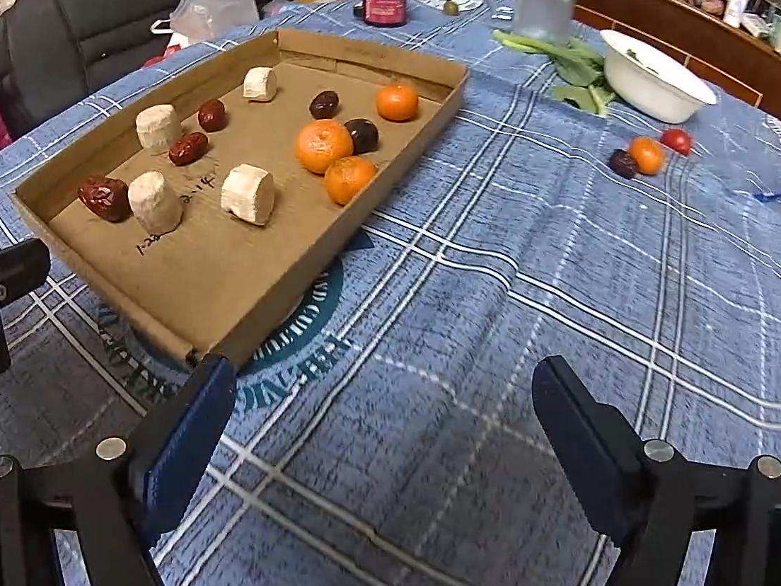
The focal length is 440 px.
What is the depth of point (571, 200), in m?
0.279
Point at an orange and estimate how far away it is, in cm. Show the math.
Pixel: (320, 142)
Edges: (298, 160), (345, 128)
Apparent span = √((345 − 298)² + (160 − 128)²) = 57 px
Physical span ≈ 3.6 cm
Depth = focal length × physical span ÷ apparent span = 440 × 3.6 ÷ 57 = 27.8 cm
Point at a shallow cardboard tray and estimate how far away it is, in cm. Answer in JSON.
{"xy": [218, 283], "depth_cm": 21.7}
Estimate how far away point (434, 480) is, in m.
0.155
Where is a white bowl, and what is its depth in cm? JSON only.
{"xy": [646, 78], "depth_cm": 35.6}
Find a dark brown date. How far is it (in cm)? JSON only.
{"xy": [190, 146], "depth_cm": 28.2}
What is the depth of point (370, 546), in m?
0.134
